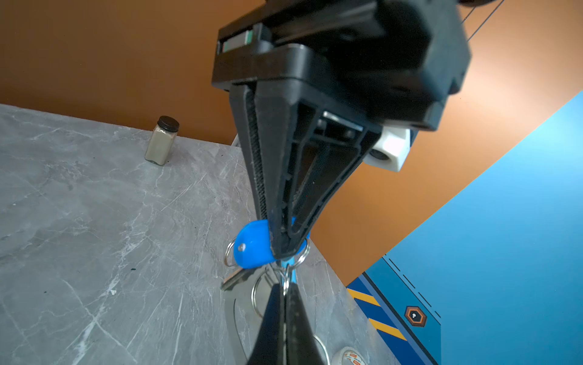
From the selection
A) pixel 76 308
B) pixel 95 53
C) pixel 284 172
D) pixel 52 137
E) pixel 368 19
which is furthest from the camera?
pixel 95 53

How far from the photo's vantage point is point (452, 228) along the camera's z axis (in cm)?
46.1

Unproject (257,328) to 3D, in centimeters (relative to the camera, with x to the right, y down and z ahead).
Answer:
(-4.8, 25.4, 36.5)

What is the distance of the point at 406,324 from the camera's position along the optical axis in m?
0.508

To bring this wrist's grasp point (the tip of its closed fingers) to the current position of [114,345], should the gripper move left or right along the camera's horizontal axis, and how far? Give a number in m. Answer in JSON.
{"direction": "left", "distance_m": 0.206}

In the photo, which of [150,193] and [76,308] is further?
[150,193]

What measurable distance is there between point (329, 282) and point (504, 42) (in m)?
0.644

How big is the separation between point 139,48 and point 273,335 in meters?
0.613

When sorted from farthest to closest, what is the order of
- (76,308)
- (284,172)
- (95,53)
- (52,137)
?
(95,53) > (52,137) > (76,308) > (284,172)

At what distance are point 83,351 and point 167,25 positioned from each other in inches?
22.36

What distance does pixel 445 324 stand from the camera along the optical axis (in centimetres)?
46.5

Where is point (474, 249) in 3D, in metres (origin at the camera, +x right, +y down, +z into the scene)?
(0.410, 0.148, 0.439)

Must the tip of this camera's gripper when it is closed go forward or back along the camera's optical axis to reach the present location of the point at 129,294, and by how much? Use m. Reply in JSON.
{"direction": "forward", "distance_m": 0.198}

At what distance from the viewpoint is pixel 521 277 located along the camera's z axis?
1.310 feet

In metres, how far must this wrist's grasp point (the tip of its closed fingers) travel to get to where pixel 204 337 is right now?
0.302

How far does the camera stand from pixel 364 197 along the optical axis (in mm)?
575

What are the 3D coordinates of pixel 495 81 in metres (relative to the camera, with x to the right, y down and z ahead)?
(0.441, -0.186, 0.426)

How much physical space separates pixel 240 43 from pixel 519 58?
60.8 centimetres

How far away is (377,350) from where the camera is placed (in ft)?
1.631

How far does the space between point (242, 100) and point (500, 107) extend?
0.583m

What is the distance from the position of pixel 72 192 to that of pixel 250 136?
42.8 centimetres

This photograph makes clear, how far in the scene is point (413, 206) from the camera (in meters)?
0.506

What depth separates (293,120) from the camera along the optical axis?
0.223 feet

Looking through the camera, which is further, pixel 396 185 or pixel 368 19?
pixel 396 185

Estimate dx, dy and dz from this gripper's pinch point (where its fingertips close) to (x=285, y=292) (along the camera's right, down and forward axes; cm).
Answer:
(0.2, -0.5, -1.0)

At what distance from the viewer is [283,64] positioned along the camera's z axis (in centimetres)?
6.3

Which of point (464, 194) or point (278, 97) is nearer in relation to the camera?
point (278, 97)
